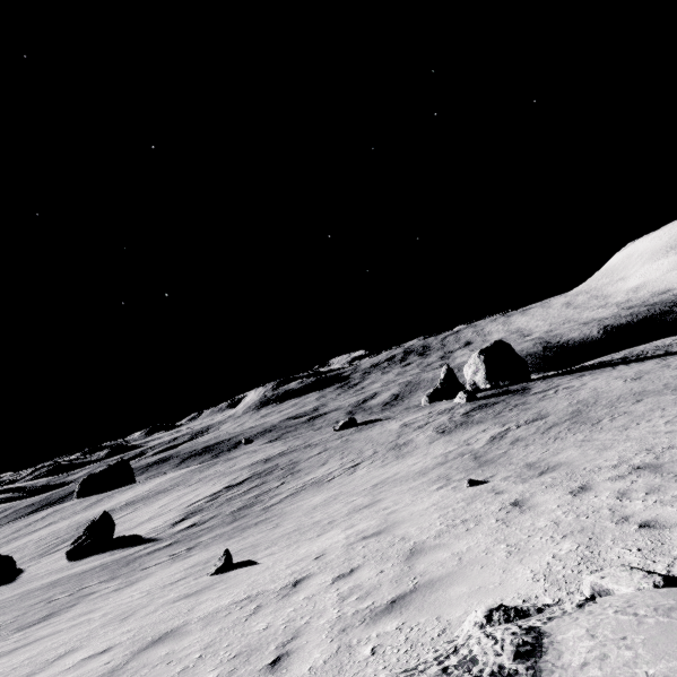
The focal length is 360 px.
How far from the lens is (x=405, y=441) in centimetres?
2529

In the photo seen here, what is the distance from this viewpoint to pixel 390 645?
10.3 ft

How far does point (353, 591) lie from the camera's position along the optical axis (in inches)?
193

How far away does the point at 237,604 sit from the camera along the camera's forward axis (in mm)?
6064

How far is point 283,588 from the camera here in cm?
619

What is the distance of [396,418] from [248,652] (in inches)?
1499

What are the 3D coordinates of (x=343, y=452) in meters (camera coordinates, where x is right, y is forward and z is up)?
(0.34, 28.71, -9.30)

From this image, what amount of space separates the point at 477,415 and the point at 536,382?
1702 centimetres

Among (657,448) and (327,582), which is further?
(657,448)

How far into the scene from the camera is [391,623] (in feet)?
11.7

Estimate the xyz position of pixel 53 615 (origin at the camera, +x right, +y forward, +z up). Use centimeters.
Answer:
(-833, 1030, -815)

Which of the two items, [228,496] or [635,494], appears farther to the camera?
[228,496]

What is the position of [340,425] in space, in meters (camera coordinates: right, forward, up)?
(0.24, 45.53, -11.30)

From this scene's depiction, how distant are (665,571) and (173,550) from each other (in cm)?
1738

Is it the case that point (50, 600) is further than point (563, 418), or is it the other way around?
point (563, 418)

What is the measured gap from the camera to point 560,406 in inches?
775

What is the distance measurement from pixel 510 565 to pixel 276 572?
17.4 ft

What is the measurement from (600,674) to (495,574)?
250cm

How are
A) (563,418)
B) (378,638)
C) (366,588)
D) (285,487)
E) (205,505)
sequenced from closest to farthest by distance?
(378,638) → (366,588) → (563,418) → (285,487) → (205,505)

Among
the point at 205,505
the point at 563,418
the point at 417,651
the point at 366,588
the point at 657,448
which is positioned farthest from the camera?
the point at 205,505

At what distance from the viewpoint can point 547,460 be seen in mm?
9634

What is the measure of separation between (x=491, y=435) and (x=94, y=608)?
54.1ft

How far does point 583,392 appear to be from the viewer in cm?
2186
